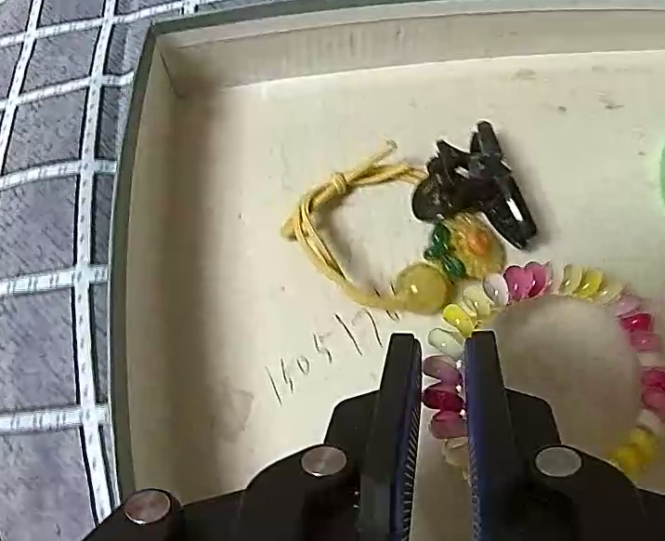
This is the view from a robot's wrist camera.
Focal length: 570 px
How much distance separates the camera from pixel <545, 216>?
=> About 16.5 cm
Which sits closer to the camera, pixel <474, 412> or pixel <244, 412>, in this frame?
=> Pixel <474, 412>
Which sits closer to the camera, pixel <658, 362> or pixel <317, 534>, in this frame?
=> Pixel <317, 534>
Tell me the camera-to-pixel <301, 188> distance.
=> About 17.5 cm
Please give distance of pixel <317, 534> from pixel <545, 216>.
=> About 12.5 cm
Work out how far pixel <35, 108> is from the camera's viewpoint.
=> About 20.1 cm
